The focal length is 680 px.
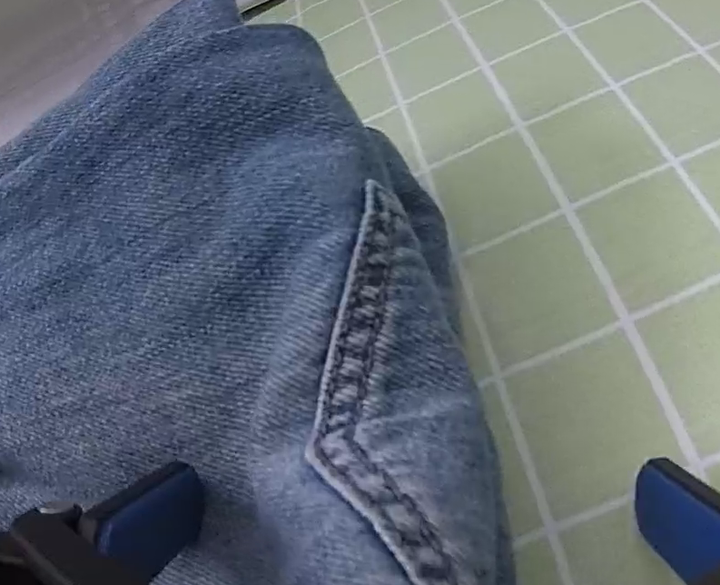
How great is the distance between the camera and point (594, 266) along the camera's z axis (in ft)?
0.606

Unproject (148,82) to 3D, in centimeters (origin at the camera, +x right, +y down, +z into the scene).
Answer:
(-5.0, -4.9, 14.7)

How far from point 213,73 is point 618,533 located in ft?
0.460

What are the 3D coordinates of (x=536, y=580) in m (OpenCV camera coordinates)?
(0.040, 0.067, 0.143)

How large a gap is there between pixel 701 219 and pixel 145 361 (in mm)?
152

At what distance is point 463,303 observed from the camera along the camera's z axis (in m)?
0.199

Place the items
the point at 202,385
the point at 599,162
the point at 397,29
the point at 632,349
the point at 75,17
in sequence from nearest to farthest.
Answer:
the point at 202,385
the point at 632,349
the point at 599,162
the point at 397,29
the point at 75,17

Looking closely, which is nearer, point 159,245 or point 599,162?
point 159,245

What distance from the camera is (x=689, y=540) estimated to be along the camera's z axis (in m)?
0.097

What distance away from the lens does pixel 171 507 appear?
11.2 cm

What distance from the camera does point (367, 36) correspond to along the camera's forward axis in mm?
319

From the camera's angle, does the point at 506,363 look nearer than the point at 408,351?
No

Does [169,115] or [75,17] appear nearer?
[169,115]

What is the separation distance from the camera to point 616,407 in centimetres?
15.8

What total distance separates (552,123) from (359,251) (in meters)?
0.131

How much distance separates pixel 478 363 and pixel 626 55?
0.135m

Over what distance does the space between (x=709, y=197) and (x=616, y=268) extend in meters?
0.037

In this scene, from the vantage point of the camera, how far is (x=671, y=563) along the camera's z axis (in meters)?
0.104

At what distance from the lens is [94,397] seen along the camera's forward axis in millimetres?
134

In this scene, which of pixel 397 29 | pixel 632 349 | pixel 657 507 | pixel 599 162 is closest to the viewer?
pixel 657 507

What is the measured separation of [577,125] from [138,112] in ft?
0.479

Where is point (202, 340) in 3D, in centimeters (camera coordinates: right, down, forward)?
(-3.2, 0.9, 13.2)

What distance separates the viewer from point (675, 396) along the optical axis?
0.152 m
